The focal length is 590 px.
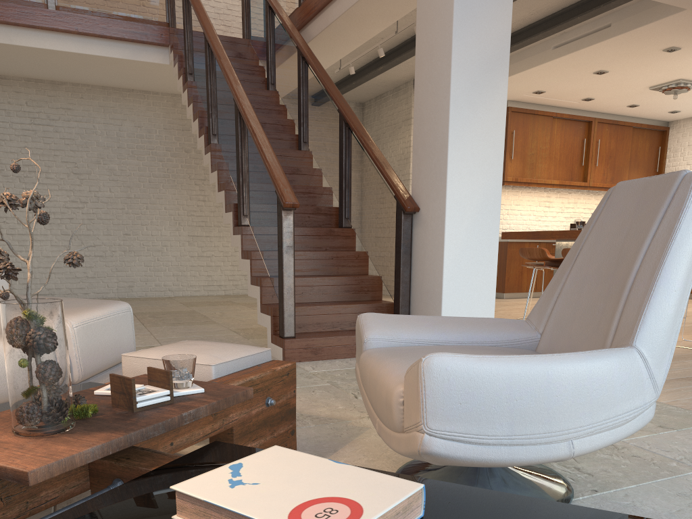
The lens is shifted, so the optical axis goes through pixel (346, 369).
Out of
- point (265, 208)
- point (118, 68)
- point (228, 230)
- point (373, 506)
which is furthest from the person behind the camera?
point (228, 230)

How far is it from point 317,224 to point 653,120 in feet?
24.3

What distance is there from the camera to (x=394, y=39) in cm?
661

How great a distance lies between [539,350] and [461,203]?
6.72 feet

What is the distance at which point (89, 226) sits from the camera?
27.0 ft

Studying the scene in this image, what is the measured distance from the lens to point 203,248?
893 centimetres

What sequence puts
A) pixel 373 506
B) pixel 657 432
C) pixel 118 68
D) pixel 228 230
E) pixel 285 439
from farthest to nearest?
1. pixel 228 230
2. pixel 118 68
3. pixel 657 432
4. pixel 285 439
5. pixel 373 506

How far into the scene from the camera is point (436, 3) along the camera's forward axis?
3.75 metres

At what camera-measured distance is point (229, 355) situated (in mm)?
2010

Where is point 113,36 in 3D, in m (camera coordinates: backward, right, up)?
(-6.62, -2.61, 3.74)

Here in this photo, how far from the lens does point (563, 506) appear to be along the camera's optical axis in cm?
101

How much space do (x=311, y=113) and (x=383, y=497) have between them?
17.7ft

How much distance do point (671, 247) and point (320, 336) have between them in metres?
2.70

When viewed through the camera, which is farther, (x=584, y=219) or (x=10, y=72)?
(x=584, y=219)

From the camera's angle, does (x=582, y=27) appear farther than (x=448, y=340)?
Yes

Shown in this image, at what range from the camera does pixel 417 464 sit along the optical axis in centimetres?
207

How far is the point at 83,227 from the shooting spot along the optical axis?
323 inches

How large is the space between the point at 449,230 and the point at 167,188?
5.96m

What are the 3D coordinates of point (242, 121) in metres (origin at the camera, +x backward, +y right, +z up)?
(-4.55, -0.80, 1.91)

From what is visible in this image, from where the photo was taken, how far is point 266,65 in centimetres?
656

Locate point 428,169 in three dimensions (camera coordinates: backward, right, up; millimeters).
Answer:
(-3985, 560, 1353)

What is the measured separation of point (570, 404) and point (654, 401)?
0.35 m

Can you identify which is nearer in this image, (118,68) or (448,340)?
(448,340)
